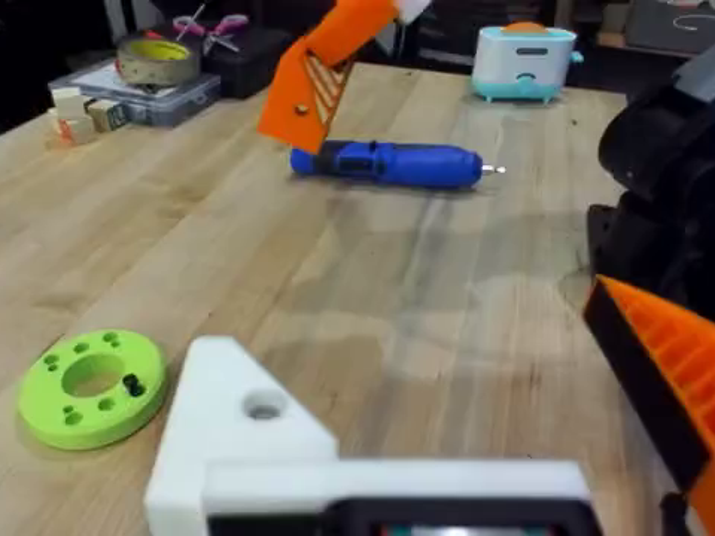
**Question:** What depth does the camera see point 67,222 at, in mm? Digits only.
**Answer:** 513

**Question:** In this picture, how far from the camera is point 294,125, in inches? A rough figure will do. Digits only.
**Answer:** 12

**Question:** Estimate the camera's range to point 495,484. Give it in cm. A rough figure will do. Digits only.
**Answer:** 9

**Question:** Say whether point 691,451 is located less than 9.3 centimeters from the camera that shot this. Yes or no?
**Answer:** no

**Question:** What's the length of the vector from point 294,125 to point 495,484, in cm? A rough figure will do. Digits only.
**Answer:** 26

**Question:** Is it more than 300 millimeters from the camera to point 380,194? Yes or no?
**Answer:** yes

